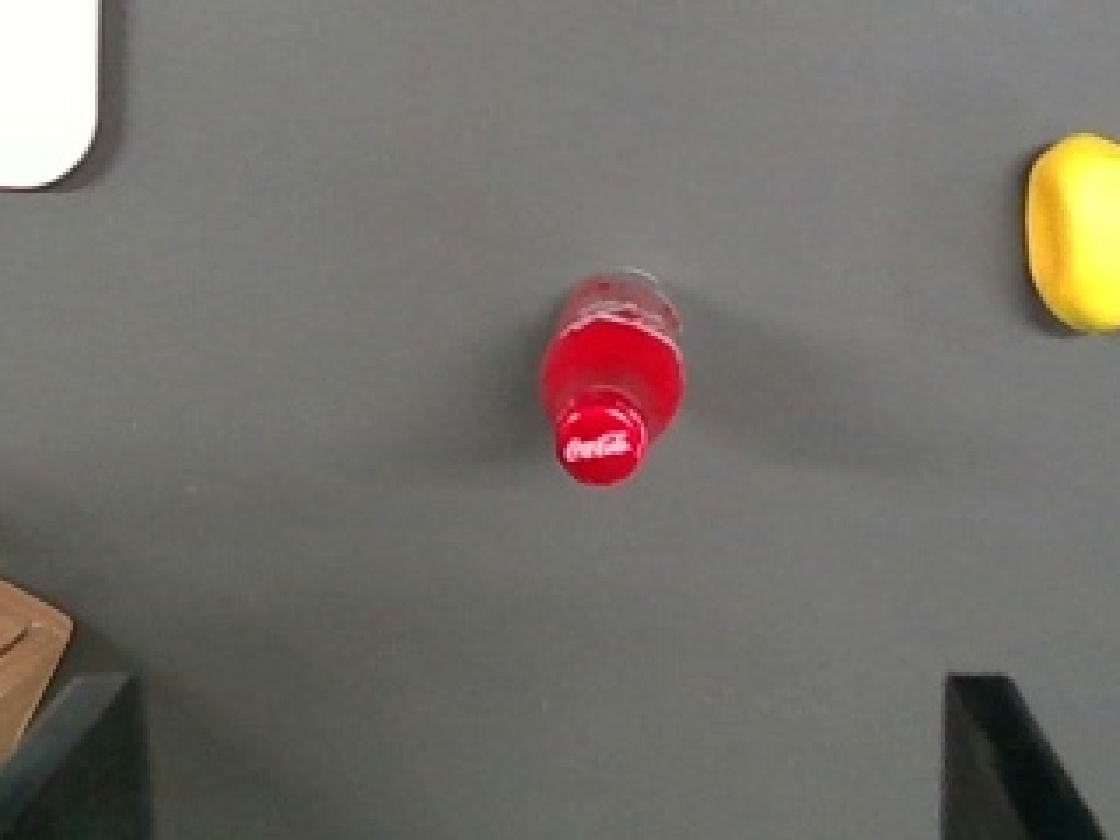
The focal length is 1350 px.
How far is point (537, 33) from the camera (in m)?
0.590
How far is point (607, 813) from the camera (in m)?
0.635
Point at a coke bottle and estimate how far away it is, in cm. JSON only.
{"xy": [614, 383], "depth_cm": 46.3}
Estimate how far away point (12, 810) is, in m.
0.111
